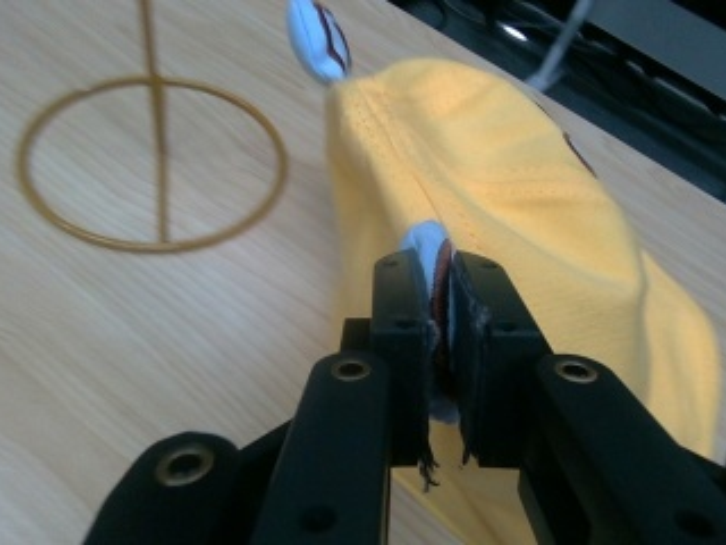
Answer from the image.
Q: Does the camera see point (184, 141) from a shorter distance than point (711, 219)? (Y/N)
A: Y.
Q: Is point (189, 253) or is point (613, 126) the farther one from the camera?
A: Point (613, 126).
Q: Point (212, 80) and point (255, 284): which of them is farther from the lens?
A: Point (212, 80).
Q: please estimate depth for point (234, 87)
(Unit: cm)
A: Approx. 38.3 cm.
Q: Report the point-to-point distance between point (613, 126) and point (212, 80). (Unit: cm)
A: Approx. 162.3 cm.
